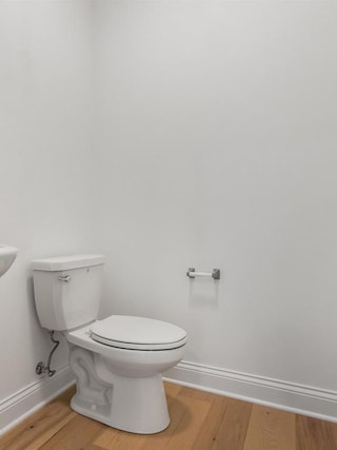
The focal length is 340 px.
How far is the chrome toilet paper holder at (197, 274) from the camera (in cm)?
173.0
